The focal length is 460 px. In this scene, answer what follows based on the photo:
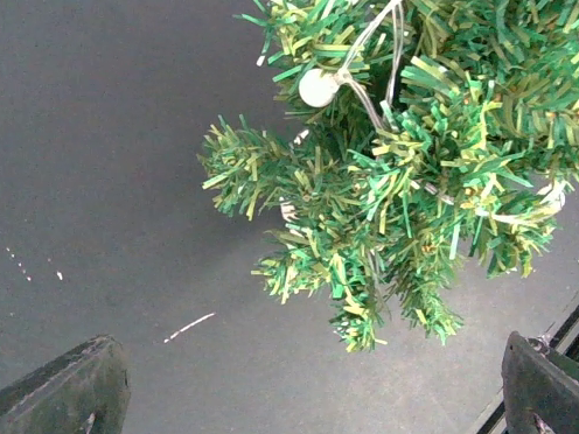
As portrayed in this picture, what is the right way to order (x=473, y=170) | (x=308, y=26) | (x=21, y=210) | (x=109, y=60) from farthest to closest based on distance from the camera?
(x=109, y=60)
(x=21, y=210)
(x=308, y=26)
(x=473, y=170)

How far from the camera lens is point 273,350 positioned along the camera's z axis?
36.3 centimetres

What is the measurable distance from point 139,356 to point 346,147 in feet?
0.82

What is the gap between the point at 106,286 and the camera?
1.154ft

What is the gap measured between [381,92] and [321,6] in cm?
3.9

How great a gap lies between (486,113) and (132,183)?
0.933 feet

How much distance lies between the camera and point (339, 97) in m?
0.18

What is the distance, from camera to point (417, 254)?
195 mm

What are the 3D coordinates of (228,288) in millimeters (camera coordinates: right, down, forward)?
(-48, 56, 366)

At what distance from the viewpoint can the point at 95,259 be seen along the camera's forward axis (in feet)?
1.16

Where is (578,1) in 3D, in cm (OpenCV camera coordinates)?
(8.1, -6.1, 12.2)

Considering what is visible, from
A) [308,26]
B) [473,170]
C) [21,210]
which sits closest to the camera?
[473,170]

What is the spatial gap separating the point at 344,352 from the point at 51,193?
0.26m

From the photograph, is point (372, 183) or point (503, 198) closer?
point (372, 183)

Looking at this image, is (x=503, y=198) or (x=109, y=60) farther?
(x=109, y=60)

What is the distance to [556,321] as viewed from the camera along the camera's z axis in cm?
41.2

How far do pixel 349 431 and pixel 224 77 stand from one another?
1.020 ft

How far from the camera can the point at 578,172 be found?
16.8cm

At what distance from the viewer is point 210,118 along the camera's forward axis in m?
0.39

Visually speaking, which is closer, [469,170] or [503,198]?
[469,170]

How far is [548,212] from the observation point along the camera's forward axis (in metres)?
0.18

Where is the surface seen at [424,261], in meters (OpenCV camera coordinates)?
(0.061, 0.020, 0.204)

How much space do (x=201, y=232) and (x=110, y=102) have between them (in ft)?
0.43
